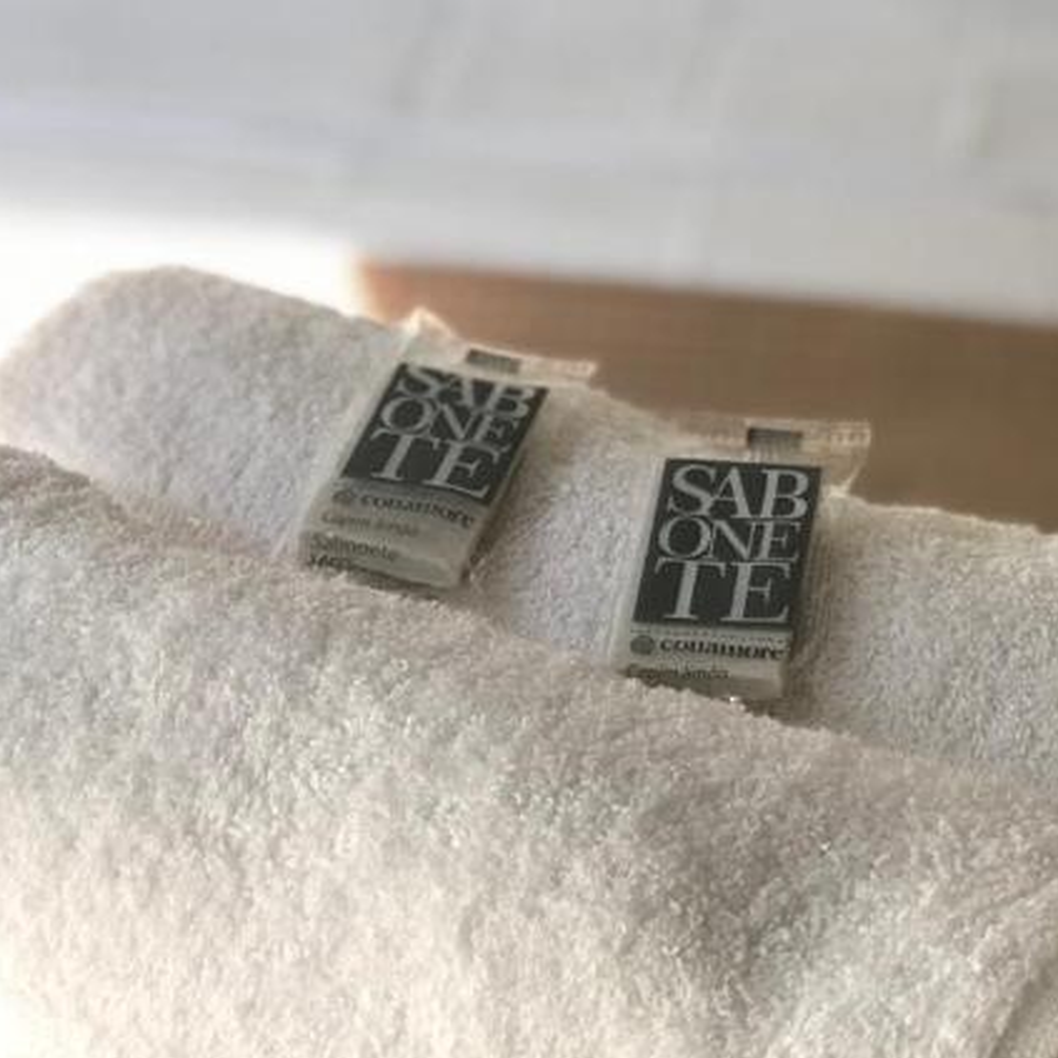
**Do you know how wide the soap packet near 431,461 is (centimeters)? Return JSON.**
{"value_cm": 3.8}

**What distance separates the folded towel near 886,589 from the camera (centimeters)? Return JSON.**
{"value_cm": 86.4}

